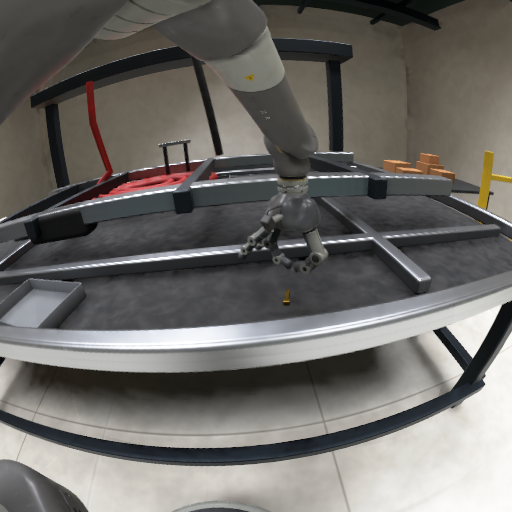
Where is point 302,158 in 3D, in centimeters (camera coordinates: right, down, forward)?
(8.5, -17.8, 44.0)

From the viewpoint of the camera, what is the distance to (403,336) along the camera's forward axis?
1.329 ft

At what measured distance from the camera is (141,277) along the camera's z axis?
2.298ft

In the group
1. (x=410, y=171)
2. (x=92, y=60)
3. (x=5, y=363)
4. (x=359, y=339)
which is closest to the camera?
(x=359, y=339)

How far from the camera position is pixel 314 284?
0.619m

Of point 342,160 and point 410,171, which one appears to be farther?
point 410,171

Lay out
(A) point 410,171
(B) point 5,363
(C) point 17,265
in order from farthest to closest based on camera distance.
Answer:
(A) point 410,171 → (B) point 5,363 → (C) point 17,265

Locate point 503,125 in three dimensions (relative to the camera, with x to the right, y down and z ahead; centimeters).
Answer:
(485.6, -256.0, 283.8)

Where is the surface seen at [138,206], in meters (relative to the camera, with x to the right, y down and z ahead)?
(-0.419, -0.176, 0.835)

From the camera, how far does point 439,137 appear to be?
4884 mm

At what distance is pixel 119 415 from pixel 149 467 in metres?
0.386

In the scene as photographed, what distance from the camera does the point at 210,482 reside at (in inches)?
32.48

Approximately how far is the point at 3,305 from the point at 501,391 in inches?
97.53

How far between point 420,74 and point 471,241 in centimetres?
731.4

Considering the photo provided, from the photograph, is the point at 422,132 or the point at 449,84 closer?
the point at 449,84

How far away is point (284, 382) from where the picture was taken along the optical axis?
1349 mm

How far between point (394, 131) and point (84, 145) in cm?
891.2

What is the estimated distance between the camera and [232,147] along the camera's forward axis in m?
6.138

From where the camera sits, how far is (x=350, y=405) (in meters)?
1.153

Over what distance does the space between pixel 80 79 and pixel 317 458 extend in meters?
2.877

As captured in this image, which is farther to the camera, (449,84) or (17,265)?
(449,84)

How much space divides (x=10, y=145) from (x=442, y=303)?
8.082m

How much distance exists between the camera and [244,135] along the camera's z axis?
6.022 metres
